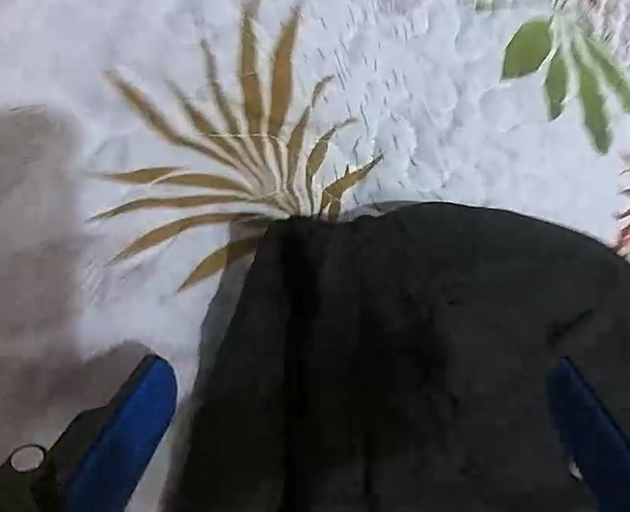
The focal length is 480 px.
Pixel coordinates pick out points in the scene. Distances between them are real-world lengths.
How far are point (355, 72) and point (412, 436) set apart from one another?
129mm

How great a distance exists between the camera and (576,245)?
195mm

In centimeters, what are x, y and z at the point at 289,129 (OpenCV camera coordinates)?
(-0.9, -4.1, 15.2)

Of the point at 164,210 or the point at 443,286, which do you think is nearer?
the point at 164,210

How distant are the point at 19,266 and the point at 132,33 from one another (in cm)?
7.7

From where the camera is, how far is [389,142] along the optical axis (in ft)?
0.545

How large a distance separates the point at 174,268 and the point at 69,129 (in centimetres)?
5.2

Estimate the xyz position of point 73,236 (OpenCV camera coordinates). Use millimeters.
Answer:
(-68, -5, 123)

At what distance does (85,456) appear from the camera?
7.6cm

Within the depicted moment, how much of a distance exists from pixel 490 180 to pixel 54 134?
0.161 m

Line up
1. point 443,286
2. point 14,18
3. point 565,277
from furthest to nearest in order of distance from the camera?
point 565,277
point 443,286
point 14,18

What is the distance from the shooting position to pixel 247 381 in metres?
0.140

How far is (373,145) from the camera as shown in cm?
16.3

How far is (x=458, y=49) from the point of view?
182mm

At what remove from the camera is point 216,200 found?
0.462ft

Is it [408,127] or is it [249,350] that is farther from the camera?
[408,127]

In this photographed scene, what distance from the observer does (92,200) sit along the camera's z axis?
0.411ft

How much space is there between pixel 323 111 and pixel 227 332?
0.079m

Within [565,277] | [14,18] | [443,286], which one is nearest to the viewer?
[14,18]

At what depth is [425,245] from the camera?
0.541 feet

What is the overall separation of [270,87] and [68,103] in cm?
6.5

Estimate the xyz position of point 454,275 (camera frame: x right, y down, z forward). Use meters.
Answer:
(0.050, 0.007, 0.168)

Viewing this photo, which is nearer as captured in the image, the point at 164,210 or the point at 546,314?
the point at 164,210
